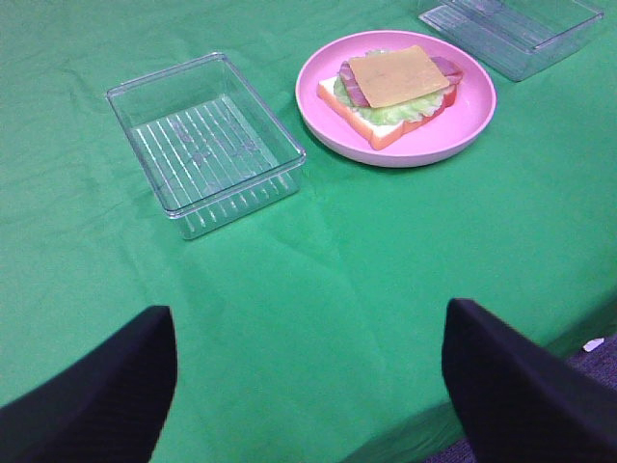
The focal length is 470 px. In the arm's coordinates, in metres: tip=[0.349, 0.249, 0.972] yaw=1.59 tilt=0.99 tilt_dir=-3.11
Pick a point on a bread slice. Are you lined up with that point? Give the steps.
Bread slice: at (380, 135)
Going straight down, the gripper lands: below the image
Gap right in the image ≈ 0.075 m
Gap up in the image ≈ 0.297 m
Image right, in the arm's axes = (cos(yaw), sin(yaw)) = (cos(1.59), sin(1.59)) = (-0.019, 1.000)
Image up, in the arm's axes = (-sin(yaw), cos(yaw)) = (-1.000, -0.019)
Move = gap right · image right + gap up · image up = 0.075 · (-0.019, 1.000) + 0.297 · (-1.000, -0.019) = (-0.298, 0.069) m
New position = tip + move = (0.349, 0.249) + (-0.298, 0.069) = (0.051, 0.318) m
Distance to move = √((-0.298)² + 0.069²) = 0.306 m
Lined up (within 0.02 m)? 0.306 ≥ 0.02, so no
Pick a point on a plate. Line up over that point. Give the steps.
Plate: at (446, 135)
Going straight down, the gripper lands: below the image
Gap right in the image ≈ 0.147 m
Gap up in the image ≈ 0.311 m
Image right, in the arm's axes = (cos(yaw), sin(yaw)) = (cos(1.59), sin(1.59)) = (-0.019, 1.000)
Image up, in the arm's axes = (-sin(yaw), cos(yaw)) = (-1.000, -0.019)
Move = gap right · image right + gap up · image up = 0.147 · (-0.019, 1.000) + 0.311 · (-1.000, -0.019) = (-0.314, 0.141) m
New position = tip + move = (0.349, 0.249) + (-0.314, 0.141) = (0.035, 0.390) m
Distance to move = √((-0.314)² + 0.141²) = 0.344 m
Already lined up (within 0.02 m)? 0.344 ≥ 0.02, so no
